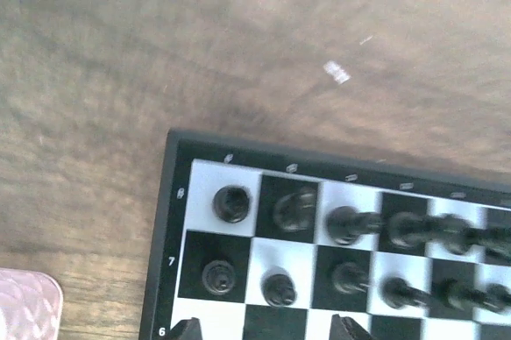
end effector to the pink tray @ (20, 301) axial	0.03 m
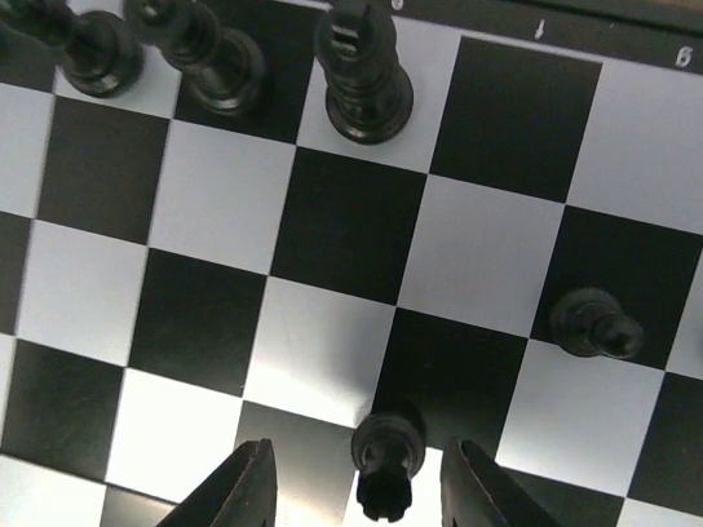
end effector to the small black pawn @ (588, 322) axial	0.02 m
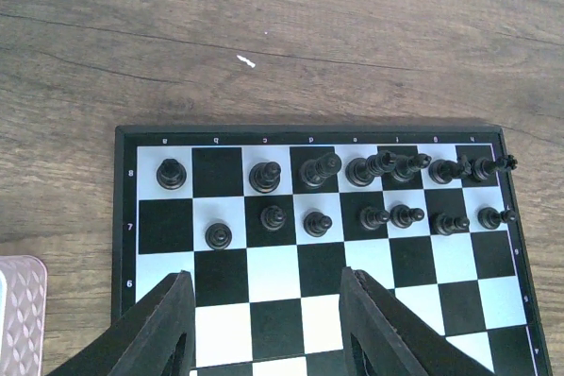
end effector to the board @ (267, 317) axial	0.09 m
